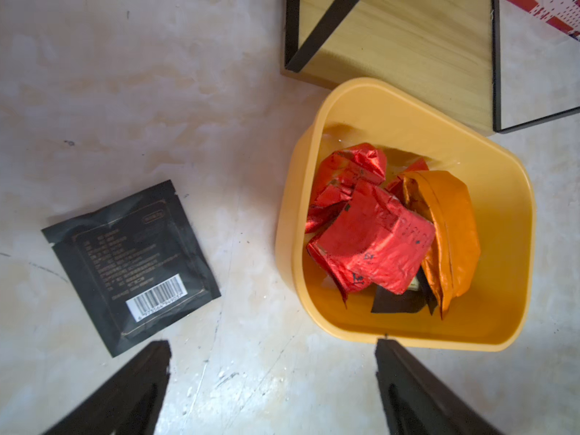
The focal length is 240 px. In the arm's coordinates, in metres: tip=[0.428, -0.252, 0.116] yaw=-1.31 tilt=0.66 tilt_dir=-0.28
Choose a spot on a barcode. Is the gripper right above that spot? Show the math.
Barcode: at (167, 292)
Where the gripper would land: (221, 295)
Error right in the image: about -0.039 m
Error up in the image: about 0.005 m
Image right, in the arm's axes = (cos(yaw), sin(yaw)) = (cos(-1.31), sin(-1.31)) = (0.258, -0.966)
Image up, in the arm's axes = (-sin(yaw), cos(yaw)) = (0.966, 0.258)
Move = error right * image right + error up * image up = -0.039 * (0.258, -0.966) + 0.005 * (0.966, 0.258) = (-0.005, 0.039) m
Goal = tip + move = (0.428, -0.252) + (-0.005, 0.039) = (0.423, -0.213) m
Length of the move = sqrt((-0.005)^2 + 0.039^2) = 0.039 m
Lined up (within 0.02 m)? 0.039 >= 0.02, so no
